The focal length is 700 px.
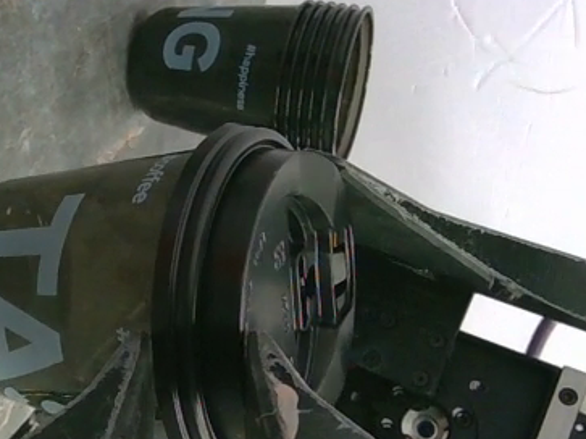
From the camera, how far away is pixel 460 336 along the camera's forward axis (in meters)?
0.258

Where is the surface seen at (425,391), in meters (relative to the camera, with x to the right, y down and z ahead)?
(0.045, 0.060, 0.244)

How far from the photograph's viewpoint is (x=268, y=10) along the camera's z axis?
37.5cm

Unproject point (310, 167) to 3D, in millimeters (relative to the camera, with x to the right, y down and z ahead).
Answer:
(4, -13, 175)

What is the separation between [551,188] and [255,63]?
39.5cm

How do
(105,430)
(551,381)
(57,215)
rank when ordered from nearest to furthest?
(105,430) → (57,215) → (551,381)

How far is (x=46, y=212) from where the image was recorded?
0.559 ft

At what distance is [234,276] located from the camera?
0.467 ft

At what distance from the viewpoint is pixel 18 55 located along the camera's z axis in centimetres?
29.4

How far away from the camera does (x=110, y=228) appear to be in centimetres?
15.5

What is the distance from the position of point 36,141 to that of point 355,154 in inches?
16.58

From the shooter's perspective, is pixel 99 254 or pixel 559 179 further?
pixel 559 179

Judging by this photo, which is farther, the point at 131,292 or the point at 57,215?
the point at 57,215

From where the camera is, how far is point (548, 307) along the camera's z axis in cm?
23.3

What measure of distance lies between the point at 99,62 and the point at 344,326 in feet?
0.729

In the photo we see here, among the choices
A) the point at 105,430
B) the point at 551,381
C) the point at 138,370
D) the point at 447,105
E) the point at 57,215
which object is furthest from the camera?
the point at 447,105

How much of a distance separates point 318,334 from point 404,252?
54mm

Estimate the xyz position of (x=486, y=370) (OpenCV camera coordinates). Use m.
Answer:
(0.068, 0.054, 0.254)

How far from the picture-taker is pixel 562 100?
24.70 inches

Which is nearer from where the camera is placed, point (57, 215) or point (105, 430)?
point (105, 430)

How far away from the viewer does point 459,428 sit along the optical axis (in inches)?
9.81

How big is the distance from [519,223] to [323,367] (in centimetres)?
52.8

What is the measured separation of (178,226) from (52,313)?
0.142 ft
